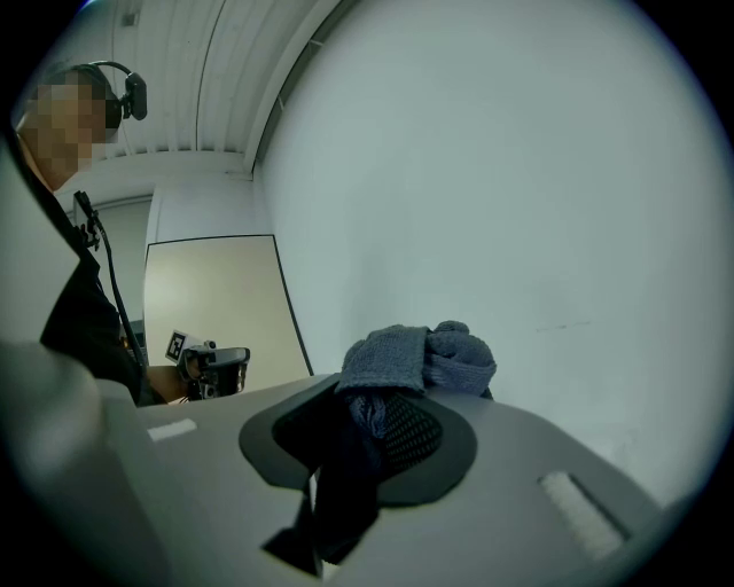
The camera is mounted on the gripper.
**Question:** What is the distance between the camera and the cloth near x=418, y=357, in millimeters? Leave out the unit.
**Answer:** 81

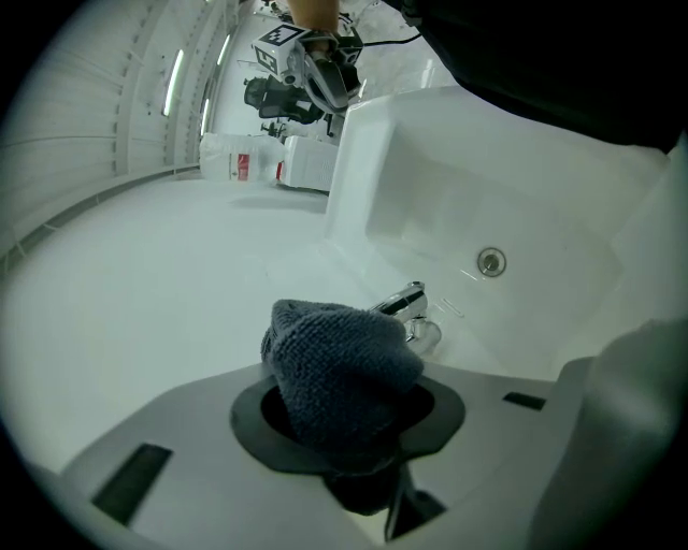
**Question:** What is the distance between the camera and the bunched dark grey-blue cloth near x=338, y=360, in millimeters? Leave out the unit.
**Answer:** 65

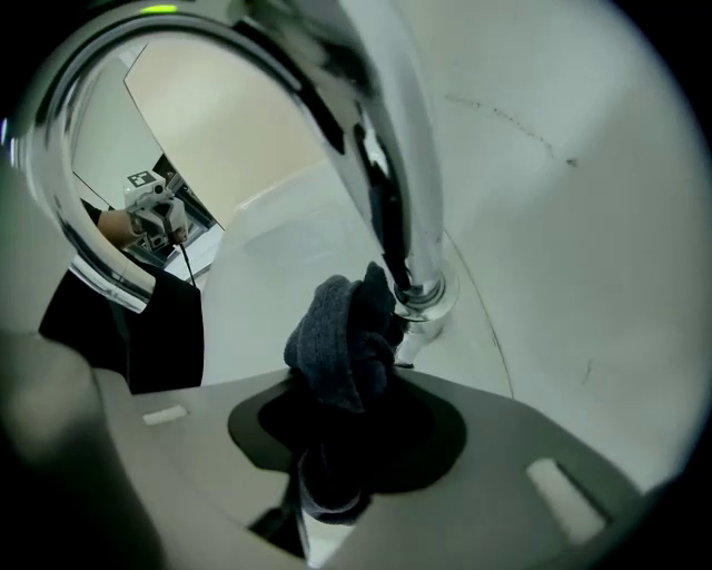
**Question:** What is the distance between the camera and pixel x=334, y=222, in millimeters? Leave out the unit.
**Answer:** 341

